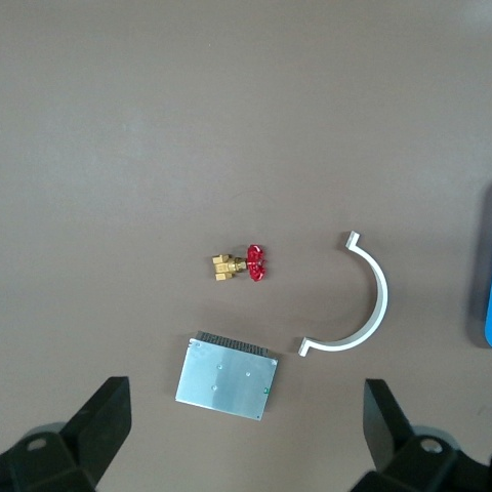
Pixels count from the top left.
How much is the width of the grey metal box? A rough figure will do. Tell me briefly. Probably around 13 centimeters.
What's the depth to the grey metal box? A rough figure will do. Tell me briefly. That's 57 centimeters.
